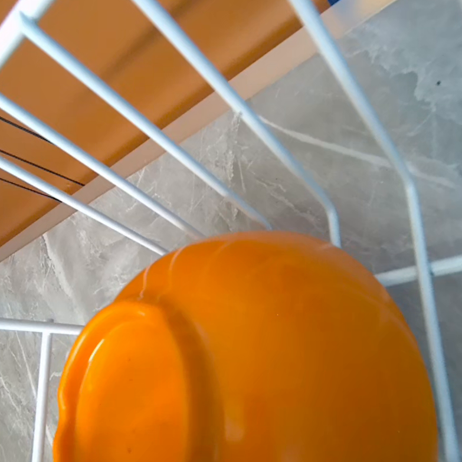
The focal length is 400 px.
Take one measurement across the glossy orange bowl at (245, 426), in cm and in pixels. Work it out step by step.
Actual span: about 9.1 cm
Edge pixels: (55, 437), (437, 437)
Apparent span = 437 - 55 = 382 px
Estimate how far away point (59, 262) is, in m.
0.305
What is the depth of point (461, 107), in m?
0.137
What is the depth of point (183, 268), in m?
0.100
